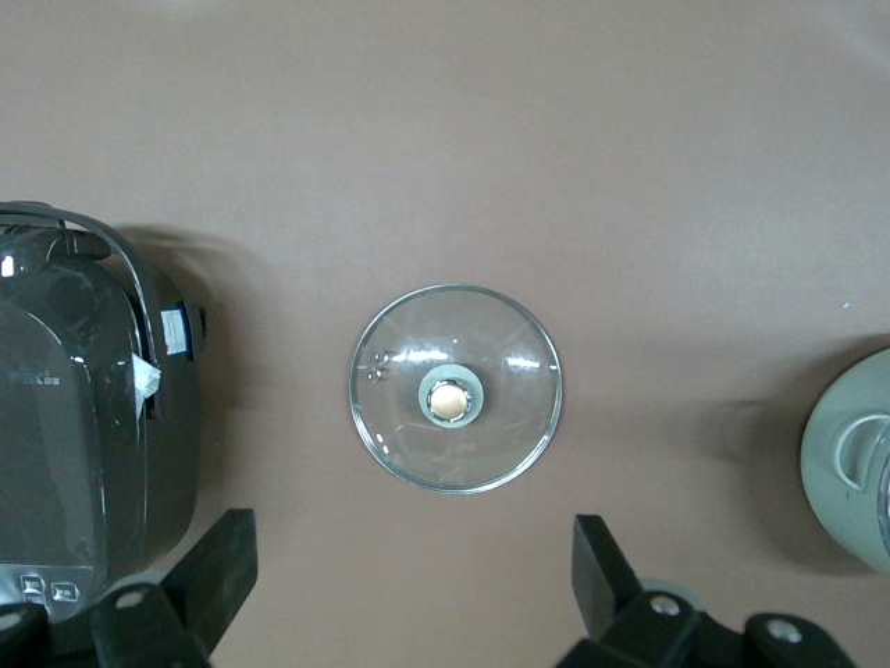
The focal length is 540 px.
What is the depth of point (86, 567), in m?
0.467
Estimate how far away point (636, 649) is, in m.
0.091
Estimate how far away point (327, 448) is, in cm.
63.2
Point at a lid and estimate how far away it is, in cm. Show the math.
Position in the image: (455, 383)
Opposite edges: (351, 389), (561, 389)
Span in the image = 561 - 351 = 210 px
Actual span ≈ 23.9 cm
Distance from the camera = focal length * actual span / span in the image = 540 * 23.9 / 210 = 61.5 cm
